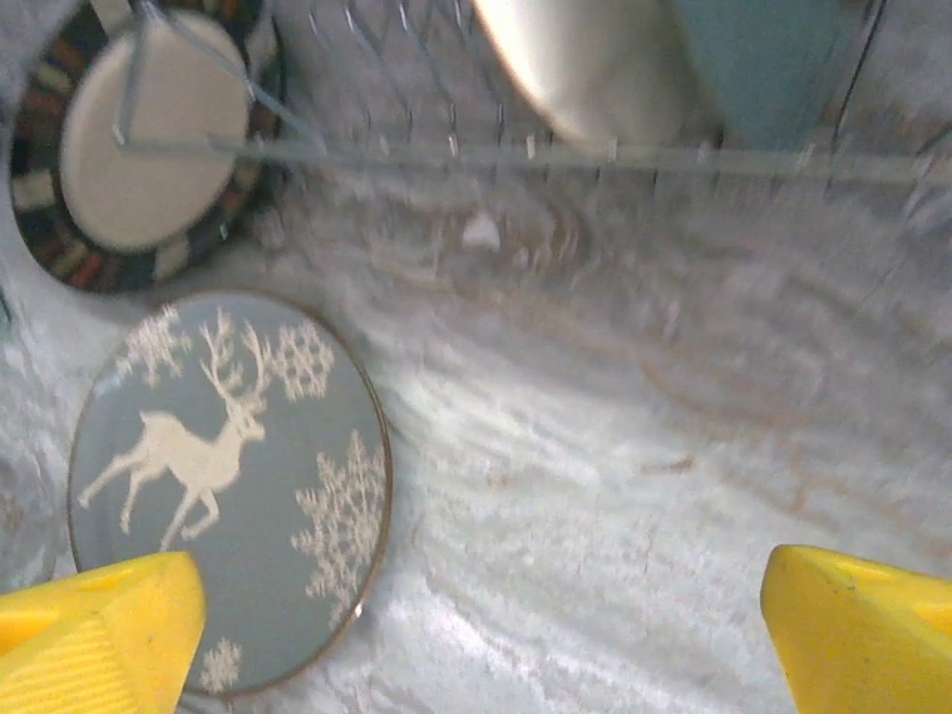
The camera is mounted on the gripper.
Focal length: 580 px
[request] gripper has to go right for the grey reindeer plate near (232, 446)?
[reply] no
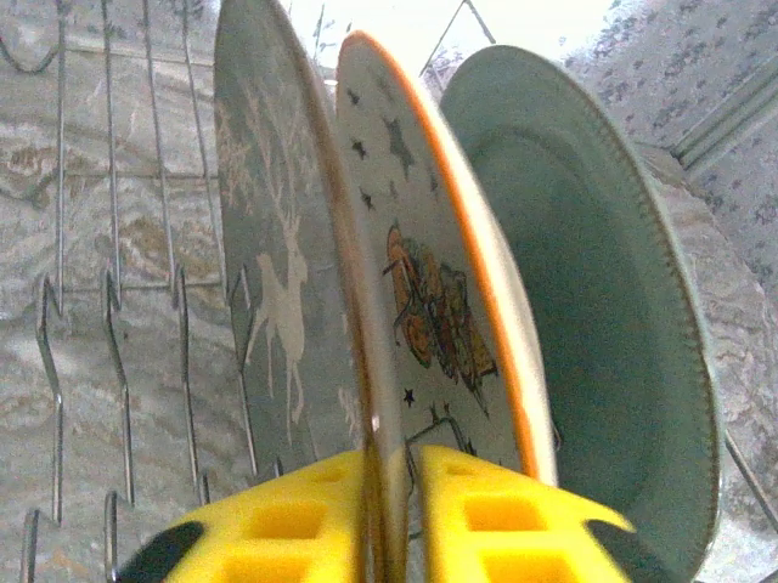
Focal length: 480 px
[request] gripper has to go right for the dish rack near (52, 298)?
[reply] no
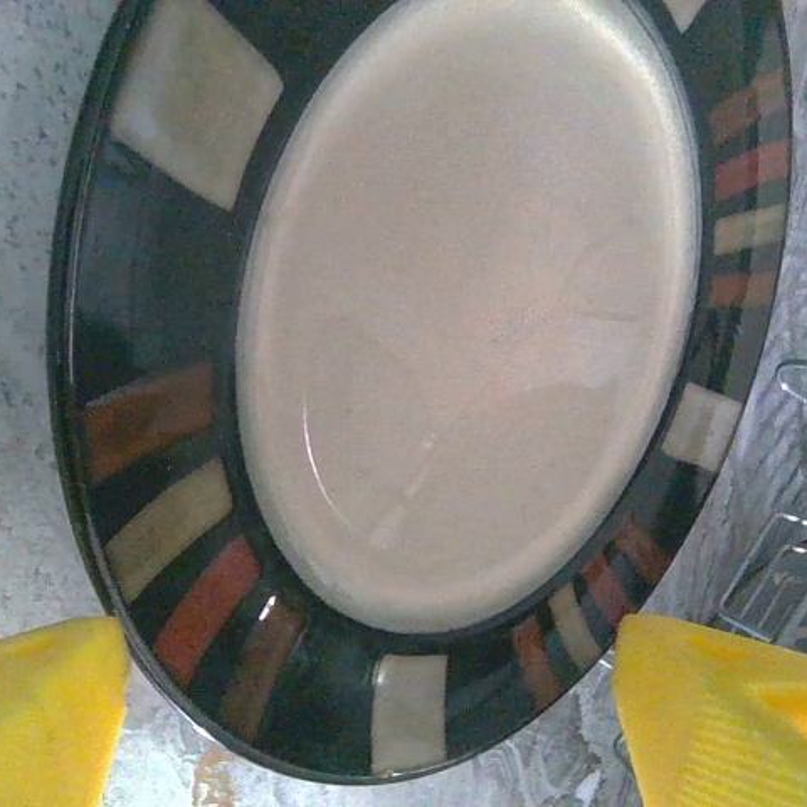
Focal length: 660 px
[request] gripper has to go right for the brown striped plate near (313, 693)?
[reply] no
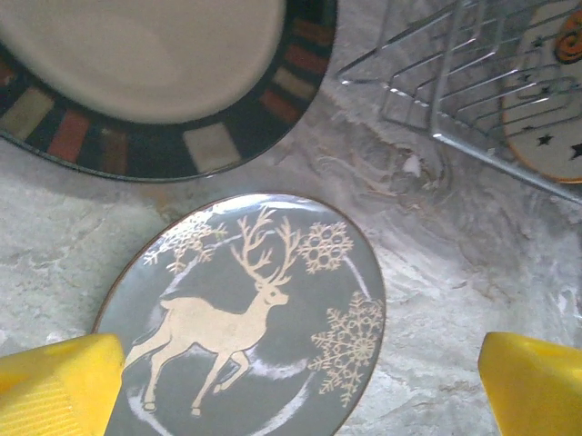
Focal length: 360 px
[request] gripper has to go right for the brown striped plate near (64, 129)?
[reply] no
